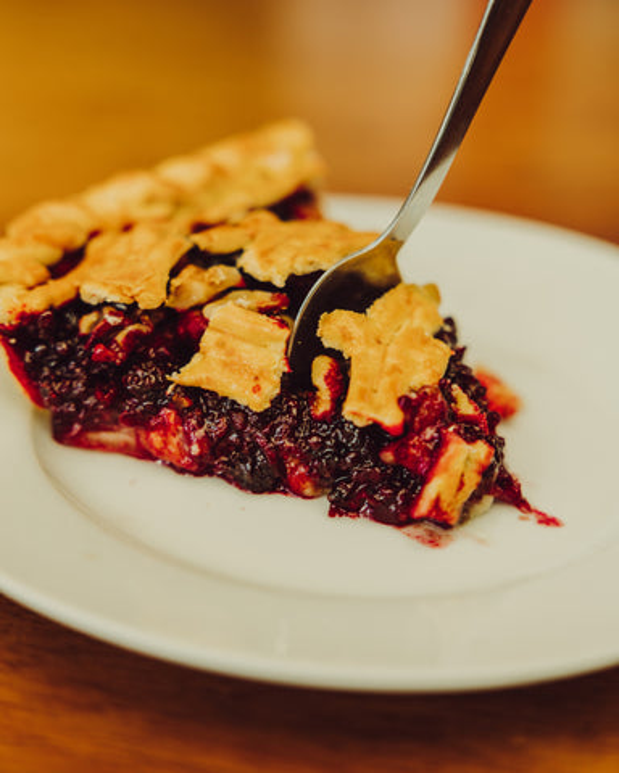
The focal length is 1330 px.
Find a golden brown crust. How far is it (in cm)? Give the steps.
Position in the image: (387, 351)
Edges: (360, 425), (413, 285)
Size in the image = √((413 - 360)² + (425 - 285)²) = 150 px
Real size ≈ 4.0 cm
Depth = focal length · real size / size in the image = 1330 · 4.0 / 150 = 35.5 cm
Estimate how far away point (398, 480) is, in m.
0.35
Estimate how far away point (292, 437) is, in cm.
35.4
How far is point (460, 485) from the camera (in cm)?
33.8
